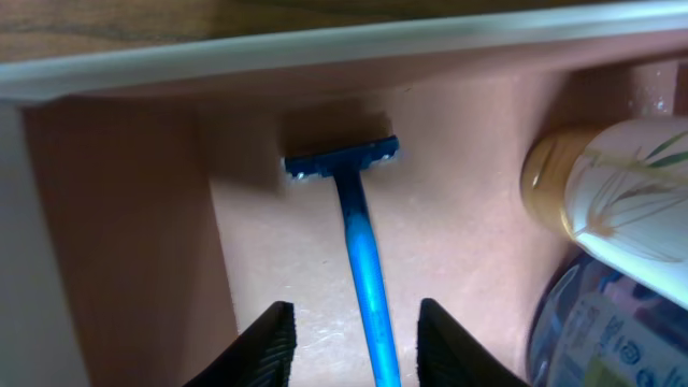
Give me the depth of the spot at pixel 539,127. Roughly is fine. 5 inches.
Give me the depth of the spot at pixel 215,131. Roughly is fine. 5 inches.
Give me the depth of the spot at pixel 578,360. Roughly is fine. 5 inches.
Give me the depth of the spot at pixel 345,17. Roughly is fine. 5 inches.
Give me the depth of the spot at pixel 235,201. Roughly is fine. 5 inches.
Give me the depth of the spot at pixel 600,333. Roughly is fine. 5 inches.
